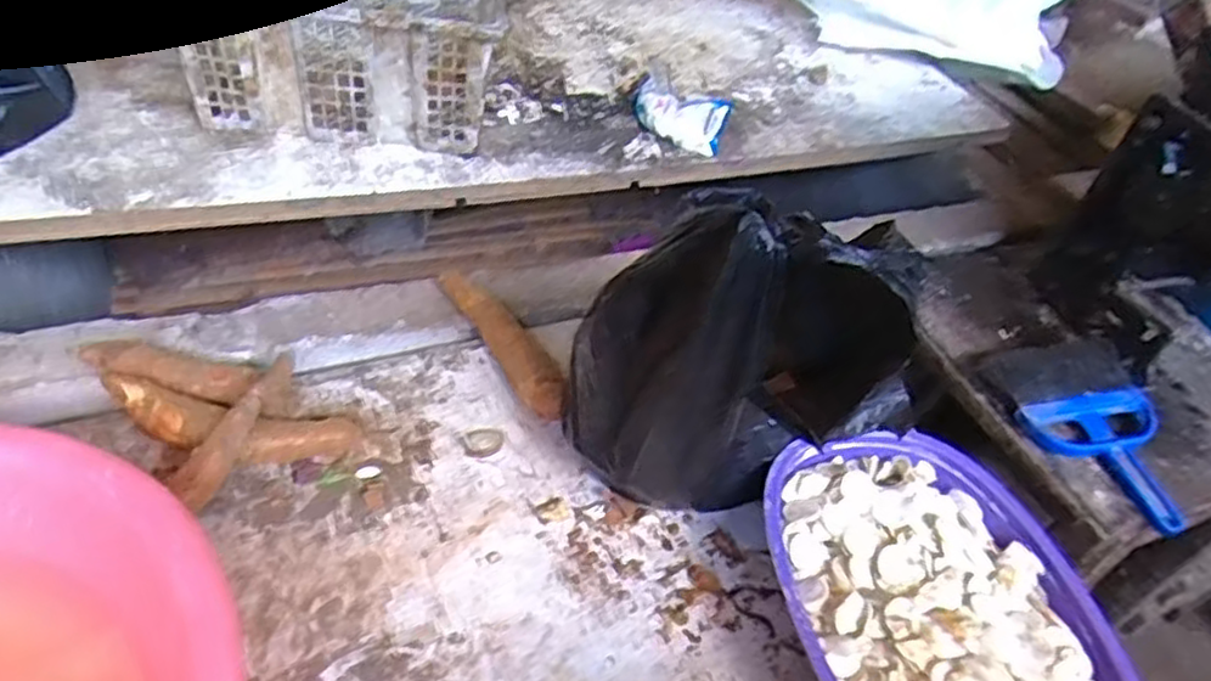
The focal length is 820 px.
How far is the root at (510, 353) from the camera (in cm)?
76.1
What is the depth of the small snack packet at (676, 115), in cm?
103.0
